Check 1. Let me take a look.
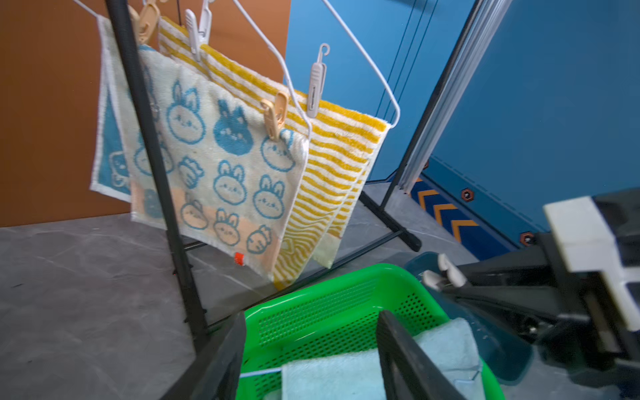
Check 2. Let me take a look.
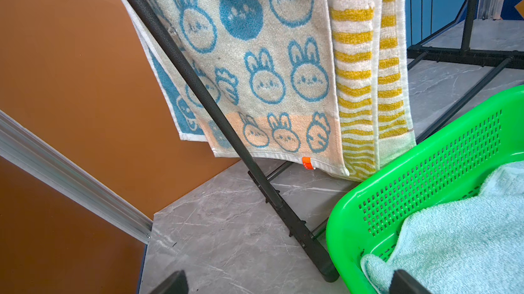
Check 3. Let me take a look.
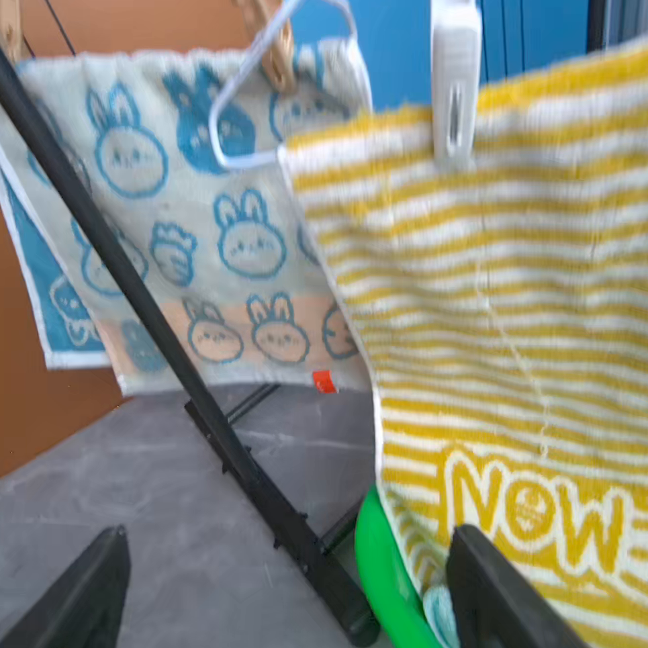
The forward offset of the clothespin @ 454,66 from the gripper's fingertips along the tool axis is 0.098 m.
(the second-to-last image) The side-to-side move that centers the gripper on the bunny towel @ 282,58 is 0.009 m to the left.
